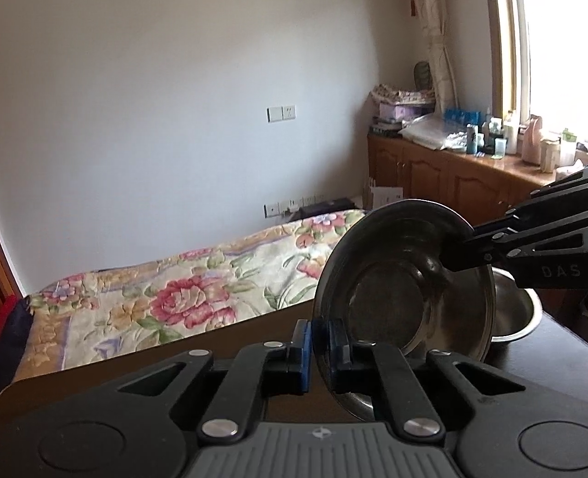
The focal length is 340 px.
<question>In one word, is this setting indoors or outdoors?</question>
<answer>Indoors</answer>
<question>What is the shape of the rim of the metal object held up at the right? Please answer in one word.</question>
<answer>Round</answer>
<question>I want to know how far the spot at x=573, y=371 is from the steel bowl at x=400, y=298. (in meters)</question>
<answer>Best guess: 0.23 m.</answer>
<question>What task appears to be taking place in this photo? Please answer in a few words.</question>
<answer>Handling metal bowls</answer>
